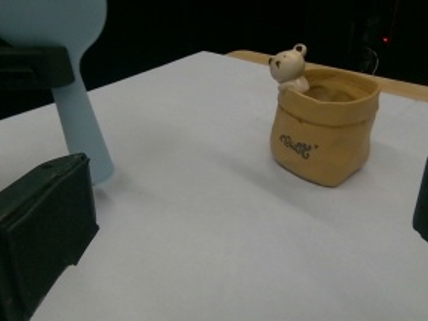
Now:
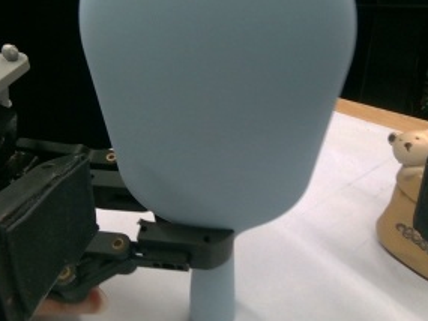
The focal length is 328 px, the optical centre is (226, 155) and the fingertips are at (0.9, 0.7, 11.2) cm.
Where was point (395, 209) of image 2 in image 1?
[278, 123]
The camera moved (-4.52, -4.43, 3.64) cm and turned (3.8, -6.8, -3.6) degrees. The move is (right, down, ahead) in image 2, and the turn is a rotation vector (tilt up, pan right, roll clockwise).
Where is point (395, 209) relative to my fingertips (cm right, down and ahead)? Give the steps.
In image 1: (278, 123)
Lens distortion: small
Without the rotation = (278, 123) rotated by (-3.8, 6.8, 3.6) degrees = (320, 149)
Shift in x = 320 - 395 = -75 px
Pixels from centre = 320 - 226 = 94 px
Depth = (focal length * move right - pixels from centre * move ahead) / shift = (328 * (-4.52) - 94 * 3.64) / (-75) = (-1482.56 - 342.16) / (-75) = -1824.72 / (-75) = 24.3 cm
Right of the camera ~ 12.7 cm
Down from the camera ~ 4.0 cm
From the fingertips = (right, down, depth) - fingertips = (12.7, 4.0, 24.3) - (0.9, 0.7, 11.2) = (11.8, 3.3, 13.1) cm
Between the fingers? no
